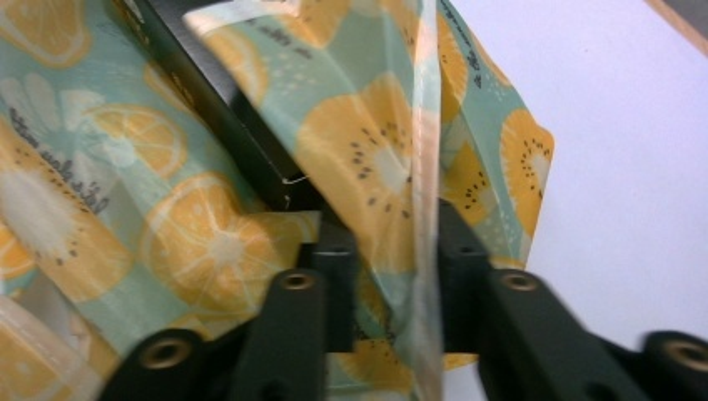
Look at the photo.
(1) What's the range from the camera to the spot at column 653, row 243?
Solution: 8.3 in
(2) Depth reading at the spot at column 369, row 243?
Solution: 3.3 in
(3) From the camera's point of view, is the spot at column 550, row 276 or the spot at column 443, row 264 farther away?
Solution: the spot at column 550, row 276
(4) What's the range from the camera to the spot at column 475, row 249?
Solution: 3.1 in
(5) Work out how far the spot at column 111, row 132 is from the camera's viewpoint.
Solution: 3.5 in
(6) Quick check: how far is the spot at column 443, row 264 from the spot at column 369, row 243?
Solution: 0.7 in
